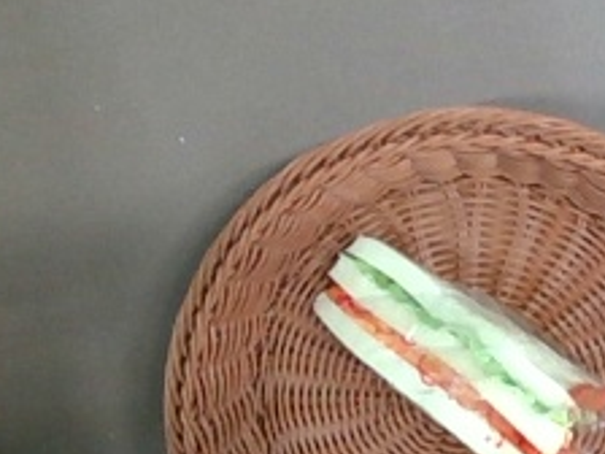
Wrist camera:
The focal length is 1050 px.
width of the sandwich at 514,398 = 0.056 m
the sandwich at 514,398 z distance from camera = 0.435 m
